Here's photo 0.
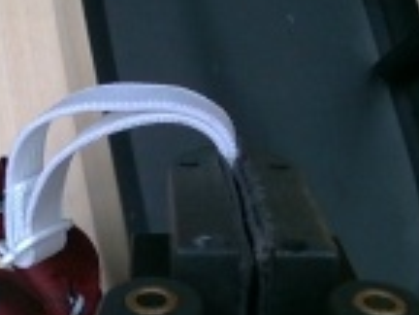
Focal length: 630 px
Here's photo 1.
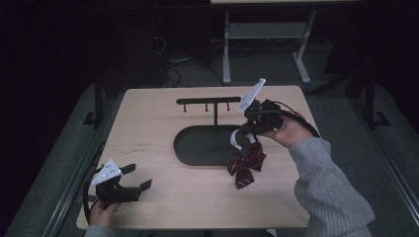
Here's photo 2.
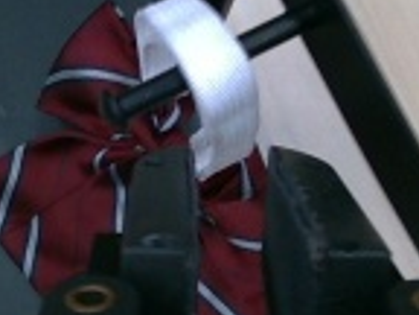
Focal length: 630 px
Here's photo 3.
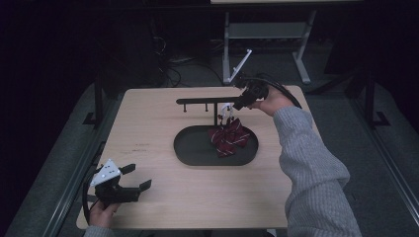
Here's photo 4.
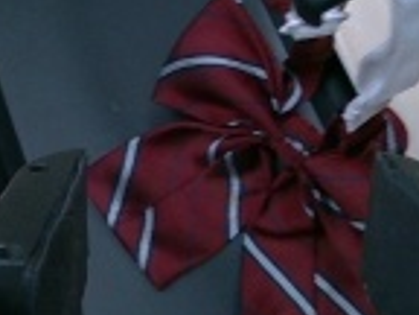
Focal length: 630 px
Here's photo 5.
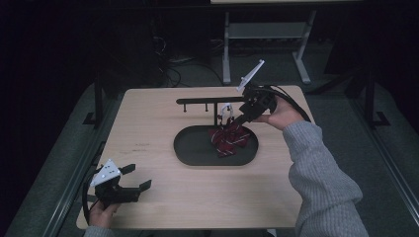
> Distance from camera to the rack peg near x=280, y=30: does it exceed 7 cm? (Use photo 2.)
yes
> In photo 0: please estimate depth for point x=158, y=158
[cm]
29.6 cm
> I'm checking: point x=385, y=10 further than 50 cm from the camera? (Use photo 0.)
no
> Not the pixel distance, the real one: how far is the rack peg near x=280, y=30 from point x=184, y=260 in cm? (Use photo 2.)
5.4 cm
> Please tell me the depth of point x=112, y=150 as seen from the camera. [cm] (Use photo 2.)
26.2 cm
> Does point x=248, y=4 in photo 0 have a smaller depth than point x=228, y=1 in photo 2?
no
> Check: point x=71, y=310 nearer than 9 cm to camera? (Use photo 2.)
yes
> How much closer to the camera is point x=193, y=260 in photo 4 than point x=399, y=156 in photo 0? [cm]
4.3 cm
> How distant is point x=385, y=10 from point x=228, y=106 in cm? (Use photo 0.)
9.6 cm
